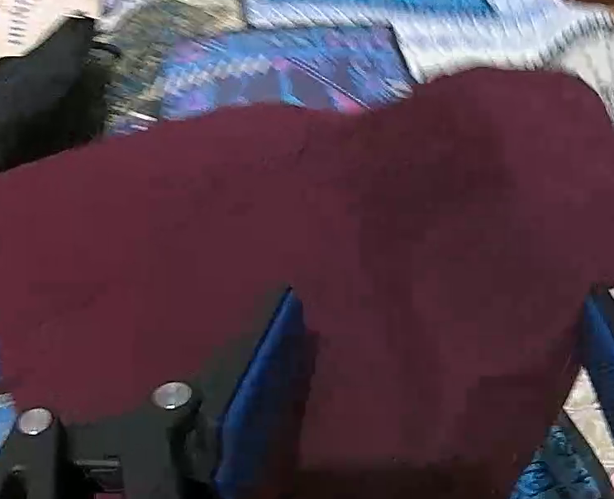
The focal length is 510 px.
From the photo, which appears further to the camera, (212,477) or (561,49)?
(561,49)

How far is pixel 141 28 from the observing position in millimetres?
428

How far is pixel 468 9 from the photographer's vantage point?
470mm

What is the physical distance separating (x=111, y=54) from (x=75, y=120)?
119 millimetres

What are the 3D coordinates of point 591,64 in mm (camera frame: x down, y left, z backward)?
(-146, -223, -338)

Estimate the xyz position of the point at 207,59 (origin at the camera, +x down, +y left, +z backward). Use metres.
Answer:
(-0.140, 0.081, -0.365)

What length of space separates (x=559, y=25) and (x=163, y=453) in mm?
487

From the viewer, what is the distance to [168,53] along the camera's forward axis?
379 mm

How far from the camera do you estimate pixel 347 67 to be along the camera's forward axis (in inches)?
14.88

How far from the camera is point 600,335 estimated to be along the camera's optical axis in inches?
3.53

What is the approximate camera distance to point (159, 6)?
43.9cm

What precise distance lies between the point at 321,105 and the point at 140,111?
13.9 cm

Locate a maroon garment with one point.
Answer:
[316, 213]

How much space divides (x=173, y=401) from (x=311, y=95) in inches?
12.05

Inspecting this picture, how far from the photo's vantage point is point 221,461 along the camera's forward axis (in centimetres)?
7.4

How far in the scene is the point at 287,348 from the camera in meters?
0.11

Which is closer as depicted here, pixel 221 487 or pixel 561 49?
pixel 221 487
